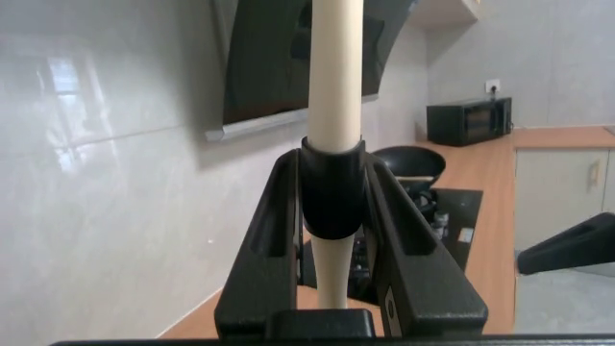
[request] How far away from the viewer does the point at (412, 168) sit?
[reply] Its depth is about 113.8 centimeters.
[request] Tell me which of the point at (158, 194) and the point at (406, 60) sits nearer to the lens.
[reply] That's the point at (158, 194).
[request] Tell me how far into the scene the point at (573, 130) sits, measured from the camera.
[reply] 160.1 centimeters or so.
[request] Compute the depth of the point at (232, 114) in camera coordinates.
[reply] Depth: 60.3 centimeters.
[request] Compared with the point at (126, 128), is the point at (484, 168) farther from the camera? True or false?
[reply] true
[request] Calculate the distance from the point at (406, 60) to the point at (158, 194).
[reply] 154.8 centimeters
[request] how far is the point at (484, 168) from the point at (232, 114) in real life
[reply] ~112.1 centimeters
